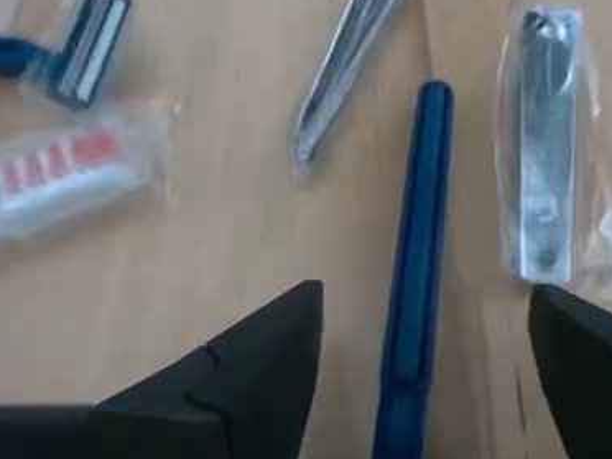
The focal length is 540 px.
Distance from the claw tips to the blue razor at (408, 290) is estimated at 0.010 meters.
